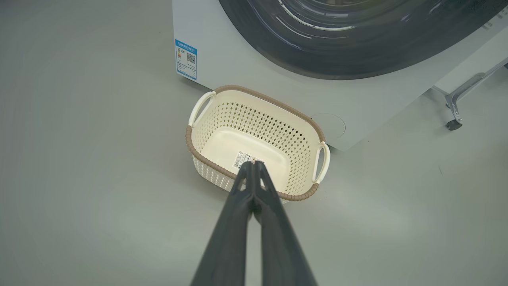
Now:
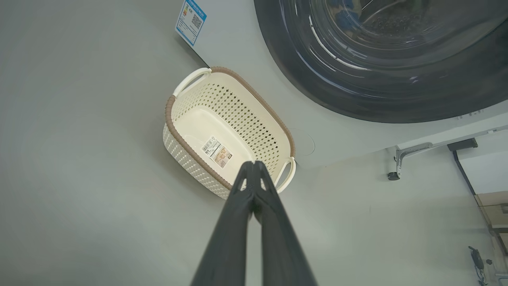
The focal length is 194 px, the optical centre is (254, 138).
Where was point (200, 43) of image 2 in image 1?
[202, 75]
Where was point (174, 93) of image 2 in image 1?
[189, 124]
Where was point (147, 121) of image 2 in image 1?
[179, 158]
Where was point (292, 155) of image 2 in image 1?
[322, 140]
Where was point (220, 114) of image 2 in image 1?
[240, 128]
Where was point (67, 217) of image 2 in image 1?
[137, 262]
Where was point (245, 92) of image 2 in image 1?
[253, 99]
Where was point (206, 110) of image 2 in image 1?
[226, 129]
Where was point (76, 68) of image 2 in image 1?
[110, 136]
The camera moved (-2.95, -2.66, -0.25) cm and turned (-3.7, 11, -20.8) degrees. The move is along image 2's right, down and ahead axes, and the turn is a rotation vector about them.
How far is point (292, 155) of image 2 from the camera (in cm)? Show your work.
In image 1: (322, 140)
Lens distortion: small
Corrected for the turn = (322, 140) rotated by (3.7, -11, 20.8) degrees = (280, 144)
Disparity in x = 280 - 292 = -12 px
Pixels from centre = 280 - 254 = 26 px
Depth = (focal length * move right - pixels from centre * move ahead) / disparity = (194 * (-2.95) - 26 * (-0.25)) / (-12) = (-572.3 - (-6.5)) / (-12) = -565.8 / (-12) = 47.1 cm
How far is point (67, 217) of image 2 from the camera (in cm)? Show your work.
In image 1: (137, 262)
Lens distortion: too large to triangulate
Estimated depth ~ 31.8 cm
